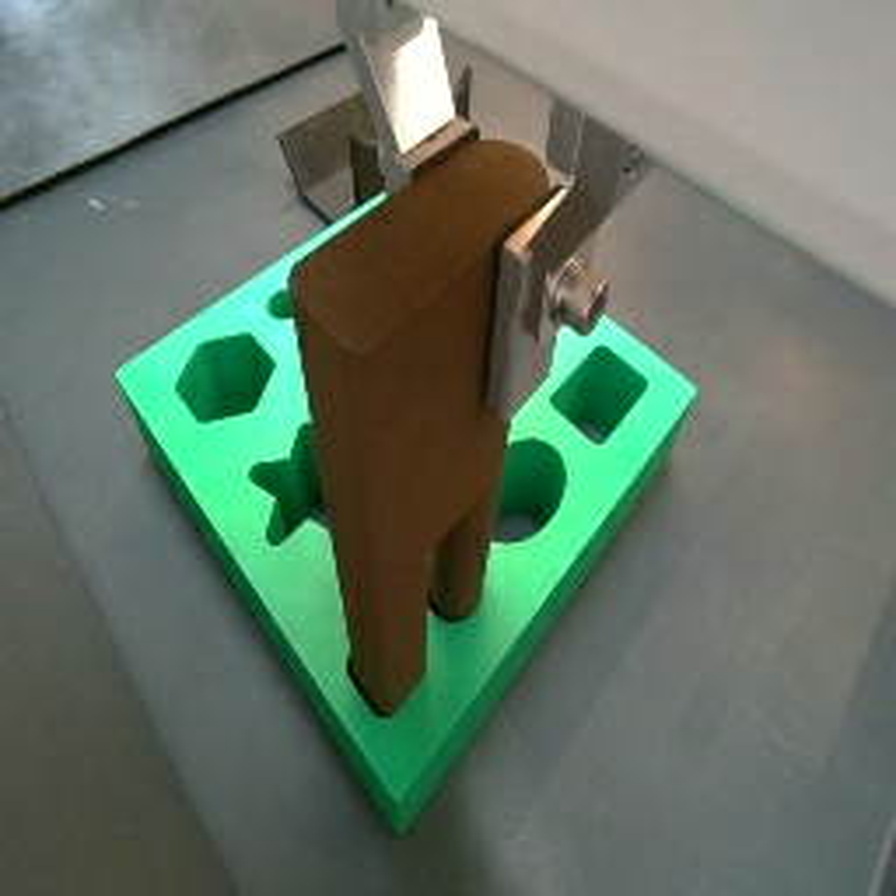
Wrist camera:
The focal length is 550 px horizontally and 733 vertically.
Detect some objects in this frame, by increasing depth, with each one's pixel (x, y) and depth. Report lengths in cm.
- green shape sorter block: [222, 404], 33.8 cm
- metal bracket: [334, 155], 47.6 cm

